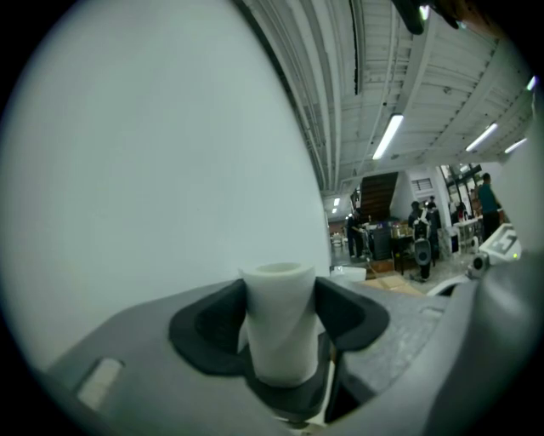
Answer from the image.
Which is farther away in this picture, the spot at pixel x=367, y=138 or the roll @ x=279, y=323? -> spot at pixel x=367, y=138
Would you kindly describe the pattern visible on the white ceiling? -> Ridges and parallel lines
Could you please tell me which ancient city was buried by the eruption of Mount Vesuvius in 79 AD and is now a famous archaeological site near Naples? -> The ancient city was Pompeii.
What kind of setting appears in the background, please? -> A large indoor workspace with people
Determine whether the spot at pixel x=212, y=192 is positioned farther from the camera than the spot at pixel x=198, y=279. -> Yes.
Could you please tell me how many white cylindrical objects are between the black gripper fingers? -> There is one white cylindrical object between them.
